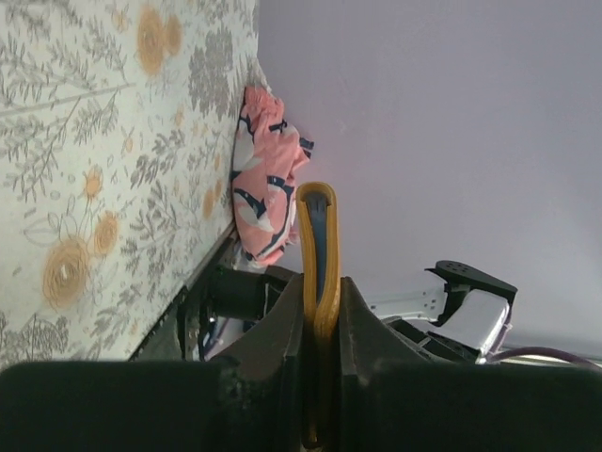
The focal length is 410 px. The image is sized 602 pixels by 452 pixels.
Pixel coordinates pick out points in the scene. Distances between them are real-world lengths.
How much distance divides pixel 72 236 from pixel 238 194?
35.0cm

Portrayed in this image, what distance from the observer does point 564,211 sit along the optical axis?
0.747 meters

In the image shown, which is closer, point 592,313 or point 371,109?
point 371,109

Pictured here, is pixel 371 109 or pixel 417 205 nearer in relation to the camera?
pixel 371 109

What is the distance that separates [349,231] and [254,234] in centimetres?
25.9

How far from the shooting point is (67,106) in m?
0.220

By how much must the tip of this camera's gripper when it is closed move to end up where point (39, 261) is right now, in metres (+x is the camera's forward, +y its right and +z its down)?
(0.066, -0.142, -0.002)

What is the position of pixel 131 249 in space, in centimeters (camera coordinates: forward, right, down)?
(31.3, -12.7, 1.7)

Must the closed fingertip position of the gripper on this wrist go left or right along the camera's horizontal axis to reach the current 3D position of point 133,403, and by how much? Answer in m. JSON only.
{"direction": "left", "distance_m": 0.022}

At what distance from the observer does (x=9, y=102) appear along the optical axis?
184 mm

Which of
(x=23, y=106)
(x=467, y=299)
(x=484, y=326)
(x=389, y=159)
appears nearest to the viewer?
(x=23, y=106)

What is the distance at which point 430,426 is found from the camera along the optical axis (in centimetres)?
2.9

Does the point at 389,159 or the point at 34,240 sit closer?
the point at 34,240

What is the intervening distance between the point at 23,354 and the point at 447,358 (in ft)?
1.070

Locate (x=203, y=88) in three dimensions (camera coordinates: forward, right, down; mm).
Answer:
(423, -99, -141)

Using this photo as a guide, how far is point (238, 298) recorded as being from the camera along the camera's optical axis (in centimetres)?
50.1

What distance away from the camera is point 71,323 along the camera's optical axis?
249 millimetres

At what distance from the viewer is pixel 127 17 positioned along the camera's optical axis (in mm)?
266

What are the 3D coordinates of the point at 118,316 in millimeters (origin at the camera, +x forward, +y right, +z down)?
(306, -133, 67)

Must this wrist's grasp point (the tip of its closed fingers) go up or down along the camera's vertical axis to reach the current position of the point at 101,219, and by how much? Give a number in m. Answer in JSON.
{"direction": "up", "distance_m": 0.024}

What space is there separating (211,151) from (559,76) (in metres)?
0.597

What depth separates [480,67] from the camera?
2.197ft

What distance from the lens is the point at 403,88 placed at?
2.296ft

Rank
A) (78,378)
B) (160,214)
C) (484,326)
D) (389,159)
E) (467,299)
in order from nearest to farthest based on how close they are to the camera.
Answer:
(78,378), (160,214), (484,326), (467,299), (389,159)

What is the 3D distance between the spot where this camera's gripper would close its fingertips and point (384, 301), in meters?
0.410

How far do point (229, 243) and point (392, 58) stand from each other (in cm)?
41.3

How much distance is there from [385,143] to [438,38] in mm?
196
